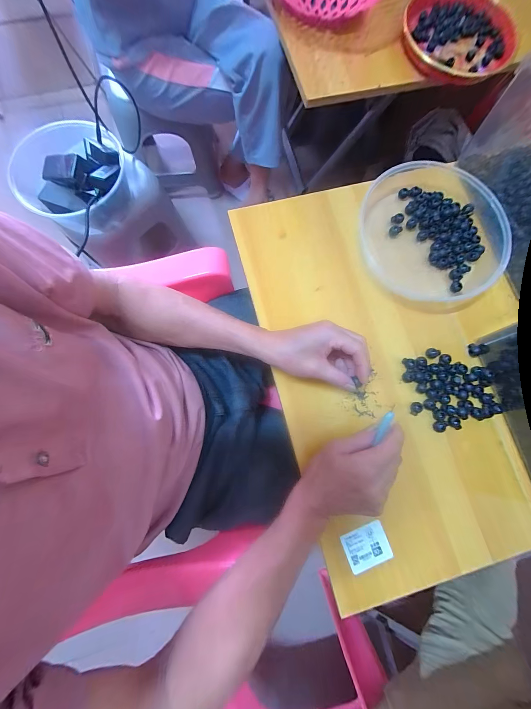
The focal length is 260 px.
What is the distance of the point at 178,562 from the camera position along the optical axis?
347 millimetres

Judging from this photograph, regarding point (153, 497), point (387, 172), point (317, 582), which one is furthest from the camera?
point (317, 582)

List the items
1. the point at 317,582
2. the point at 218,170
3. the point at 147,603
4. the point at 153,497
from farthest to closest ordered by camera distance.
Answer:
the point at 218,170
the point at 317,582
the point at 147,603
the point at 153,497

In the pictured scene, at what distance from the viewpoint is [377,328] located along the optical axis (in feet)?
1.320

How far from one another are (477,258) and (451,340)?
0.146m

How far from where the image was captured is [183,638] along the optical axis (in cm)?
25.1

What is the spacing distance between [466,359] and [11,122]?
1.791 metres

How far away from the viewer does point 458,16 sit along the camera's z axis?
0.525 metres

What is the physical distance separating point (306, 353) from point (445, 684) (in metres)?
0.629

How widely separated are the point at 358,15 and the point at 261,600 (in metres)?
0.953

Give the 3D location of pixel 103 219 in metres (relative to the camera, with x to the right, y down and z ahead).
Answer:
(-0.371, -0.310, 0.593)

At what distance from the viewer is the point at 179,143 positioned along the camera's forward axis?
1.069 metres

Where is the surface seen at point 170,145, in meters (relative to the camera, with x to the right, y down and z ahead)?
(-0.395, -0.862, 1.068)

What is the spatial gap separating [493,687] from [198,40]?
1379 millimetres

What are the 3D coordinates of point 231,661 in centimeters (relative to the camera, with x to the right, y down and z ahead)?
(-3.1, 28.5, 24.0)

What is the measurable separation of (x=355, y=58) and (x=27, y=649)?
3.008 ft

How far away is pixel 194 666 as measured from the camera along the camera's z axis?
9.17 inches

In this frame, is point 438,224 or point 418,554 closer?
point 418,554

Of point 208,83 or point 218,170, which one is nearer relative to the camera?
point 208,83

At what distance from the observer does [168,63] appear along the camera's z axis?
1.859 ft

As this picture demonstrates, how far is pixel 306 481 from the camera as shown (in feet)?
1.033

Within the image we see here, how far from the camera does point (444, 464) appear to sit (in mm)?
381
